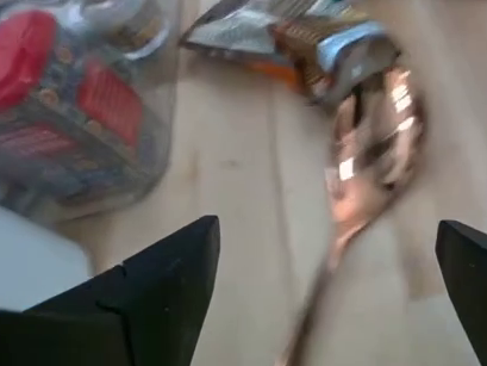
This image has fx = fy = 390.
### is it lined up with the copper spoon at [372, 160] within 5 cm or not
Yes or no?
Yes.

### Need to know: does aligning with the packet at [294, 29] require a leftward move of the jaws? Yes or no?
Yes.

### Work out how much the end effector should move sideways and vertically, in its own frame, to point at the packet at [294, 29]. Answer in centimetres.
Left: 1.1 cm, then up: 5.3 cm.

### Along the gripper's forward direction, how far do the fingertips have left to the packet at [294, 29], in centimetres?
Around 9.5 cm.

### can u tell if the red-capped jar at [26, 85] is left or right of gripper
Left.

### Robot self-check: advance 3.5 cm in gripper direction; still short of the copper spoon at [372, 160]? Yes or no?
Yes.

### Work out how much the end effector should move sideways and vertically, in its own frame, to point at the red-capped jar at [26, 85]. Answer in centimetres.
Left: 10.9 cm, then up: 3.5 cm.

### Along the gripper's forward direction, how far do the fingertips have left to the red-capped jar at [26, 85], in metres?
Around 0.048 m.

